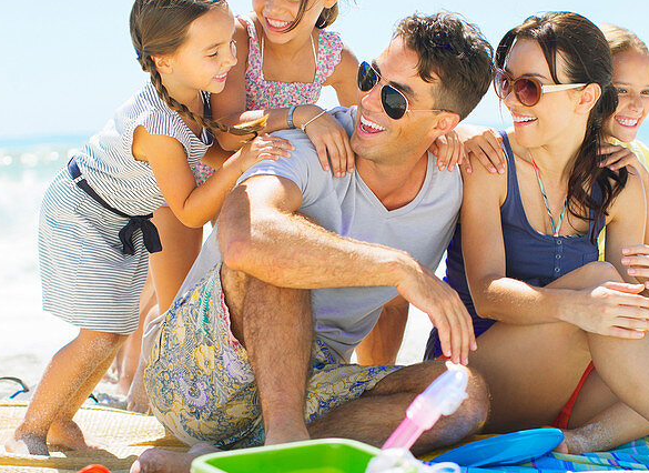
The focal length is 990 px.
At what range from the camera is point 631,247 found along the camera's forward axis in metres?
3.09

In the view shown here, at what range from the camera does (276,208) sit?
2888 millimetres

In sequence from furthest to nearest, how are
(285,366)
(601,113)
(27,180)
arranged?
1. (27,180)
2. (601,113)
3. (285,366)

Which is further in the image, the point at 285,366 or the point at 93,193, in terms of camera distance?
the point at 93,193

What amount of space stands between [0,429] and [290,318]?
59.2 inches

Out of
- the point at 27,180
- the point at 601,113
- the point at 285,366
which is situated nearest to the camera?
the point at 285,366

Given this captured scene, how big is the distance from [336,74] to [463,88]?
2.95ft

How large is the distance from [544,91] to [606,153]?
350 mm

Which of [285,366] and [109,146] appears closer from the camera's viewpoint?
[285,366]

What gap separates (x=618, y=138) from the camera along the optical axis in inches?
144

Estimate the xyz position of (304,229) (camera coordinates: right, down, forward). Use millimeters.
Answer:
(-57, -20, 2780)

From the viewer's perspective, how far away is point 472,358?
312 cm

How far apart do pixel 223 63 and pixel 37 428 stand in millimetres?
1419

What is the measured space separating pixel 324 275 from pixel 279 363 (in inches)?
11.1

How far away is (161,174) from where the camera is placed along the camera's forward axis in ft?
10.8

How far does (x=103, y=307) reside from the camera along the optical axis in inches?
138

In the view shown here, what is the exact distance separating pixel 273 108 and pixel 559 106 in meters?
1.03

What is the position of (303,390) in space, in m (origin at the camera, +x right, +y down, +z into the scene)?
(-0.06, 0.44, 2.80)

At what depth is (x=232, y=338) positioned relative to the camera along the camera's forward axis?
2884 millimetres

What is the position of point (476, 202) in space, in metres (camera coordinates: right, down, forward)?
(0.48, -0.11, 3.20)

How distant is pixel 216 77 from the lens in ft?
10.8

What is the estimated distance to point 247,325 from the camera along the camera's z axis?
2.84 metres
